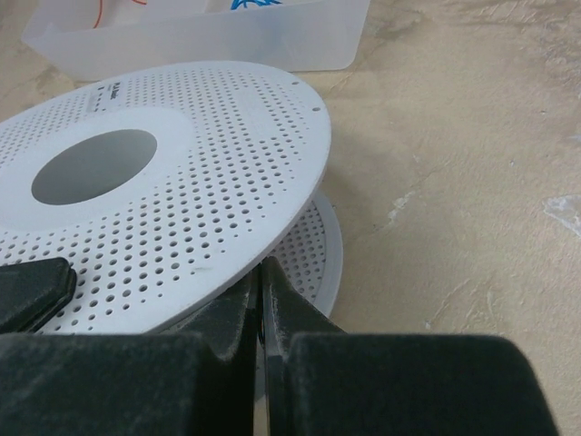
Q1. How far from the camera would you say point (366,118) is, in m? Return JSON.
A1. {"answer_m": 0.24}

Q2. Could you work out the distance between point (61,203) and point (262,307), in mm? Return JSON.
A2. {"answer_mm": 109}

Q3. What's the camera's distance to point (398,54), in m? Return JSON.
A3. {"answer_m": 0.25}

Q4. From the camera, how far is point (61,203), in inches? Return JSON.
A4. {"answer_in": 6}

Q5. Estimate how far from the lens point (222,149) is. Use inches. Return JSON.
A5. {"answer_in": 6}

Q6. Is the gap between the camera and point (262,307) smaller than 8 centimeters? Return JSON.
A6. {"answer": false}

